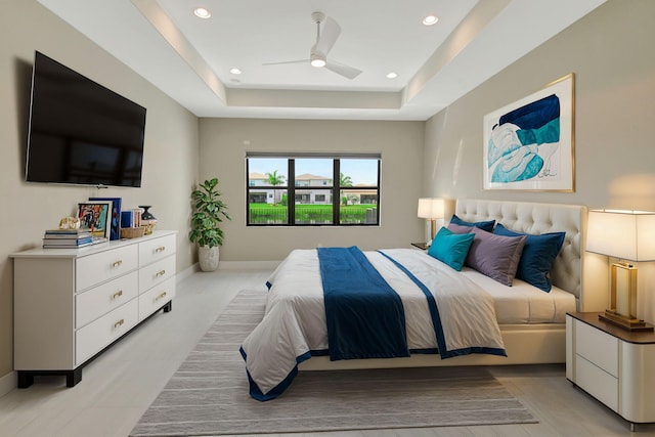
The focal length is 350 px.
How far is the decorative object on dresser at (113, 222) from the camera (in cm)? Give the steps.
Edge pixels: (110, 197), (110, 240)
Real size ≈ 37.5 cm
Apparent size = 240 - 197 = 43 px
Depth = focal length * real size / apparent size = 350 * 37.5 / 43 = 305.2 cm
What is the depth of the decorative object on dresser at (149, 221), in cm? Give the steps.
Edge pixels: (145, 205), (149, 234)
Real size ≈ 30.5 cm
Apparent size = sqrt((149 - 145)^2 + (234 - 205)^2) = 29 px
Depth = focal length * real size / apparent size = 350 * 30.5 / 29 = 368.1 cm
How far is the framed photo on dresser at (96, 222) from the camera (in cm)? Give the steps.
Edge pixels: (94, 200), (95, 237)
Real size ≈ 29.8 cm
Apparent size = sqrt((95 - 94)^2 + (237 - 200)^2) = 37 px
Depth = focal length * real size / apparent size = 350 * 29.8 / 37 = 281.9 cm
